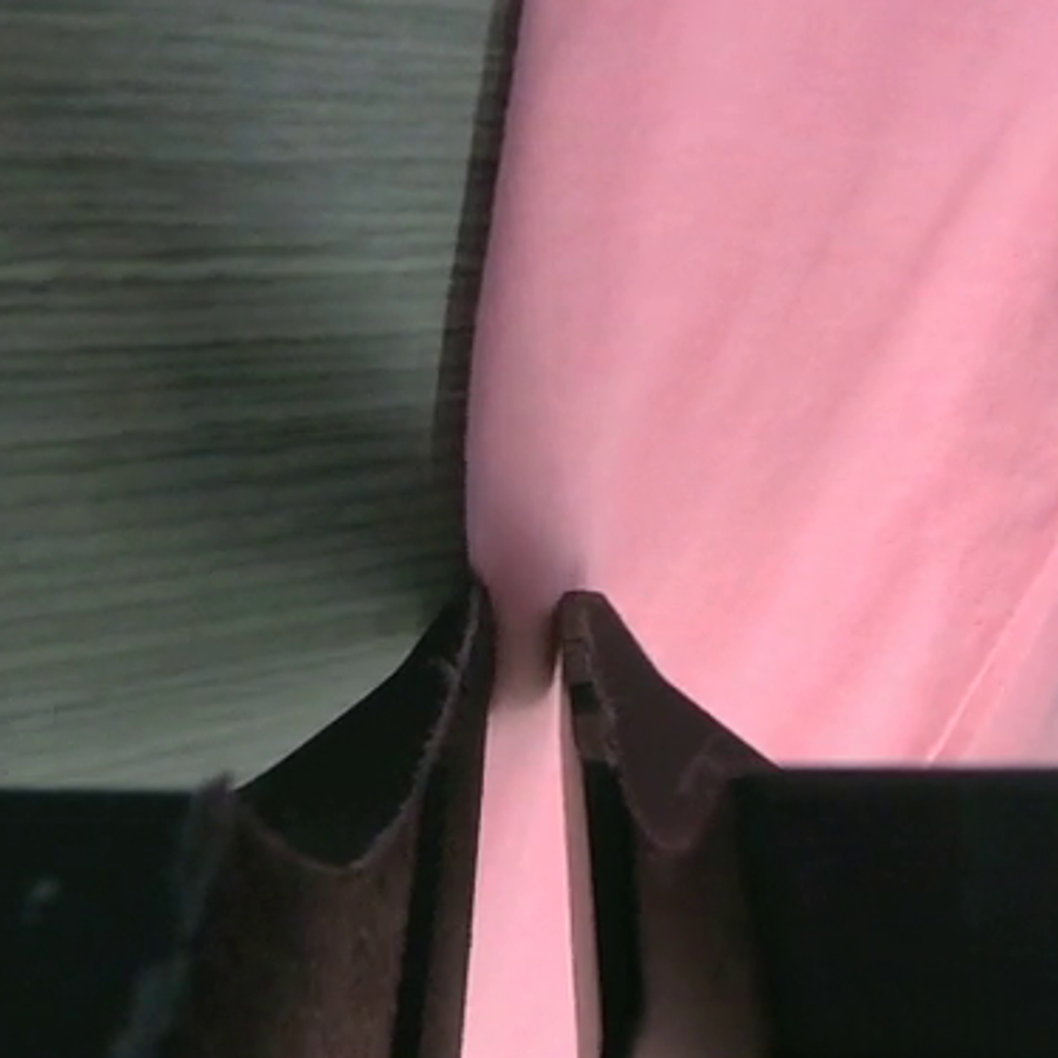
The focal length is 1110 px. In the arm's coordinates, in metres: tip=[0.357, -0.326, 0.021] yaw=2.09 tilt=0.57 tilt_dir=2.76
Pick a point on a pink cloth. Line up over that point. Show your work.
Pink cloth: pixel (968, 292)
Spot straight below the gripper: (518, 589)
Offset right in the picture: about 0.072 m
Offset up in the picture: about 0.031 m
Picture right, in the arm's axes = (cos(yaw), sin(yaw)) = (cos(2.09), sin(2.09)) = (-0.496, 0.868)
Picture up, in the arm's axes = (-sin(yaw), cos(yaw)) = (-0.868, -0.496)
Move = offset right * picture right + offset up * picture up = 0.072 * (-0.496, 0.868) + 0.031 * (-0.868, -0.496) = (-0.063, 0.047) m
Goal = tip + move = (0.357, -0.326) + (-0.063, 0.047) = (0.294, -0.279) m
Distance to move = sqrt((-0.063)^2 + 0.047^2) = 0.079 m
Lined up before the move (within 0.02 m)? 0.079 >= 0.02, so no
